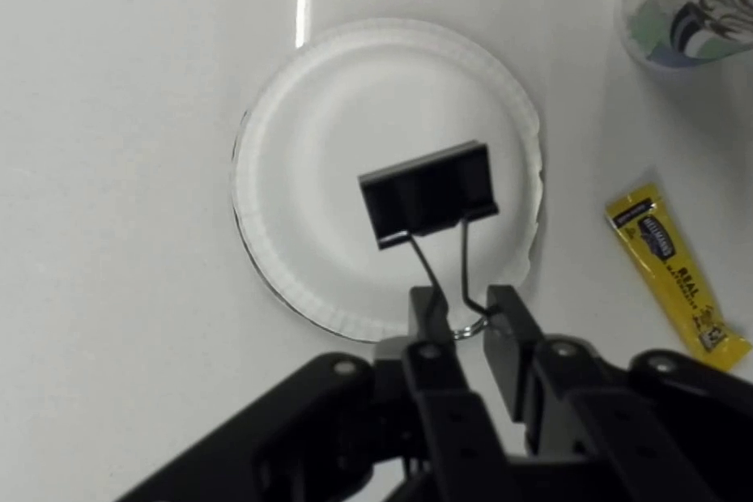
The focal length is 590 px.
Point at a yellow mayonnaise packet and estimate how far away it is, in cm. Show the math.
Position in the image: (637, 214)
Edge pixels: (627, 195), (731, 368)
Apparent size = sqrt((731 - 627)**2 + (368 - 195)**2) = 202 px
Physical size ~ 10.8 cm
Distance = focal length * physical size / apparent size = 590 * 10.8 / 202 = 31.5 cm
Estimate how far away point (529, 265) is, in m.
0.30
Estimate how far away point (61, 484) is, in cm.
25.9
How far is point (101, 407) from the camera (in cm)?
26.2
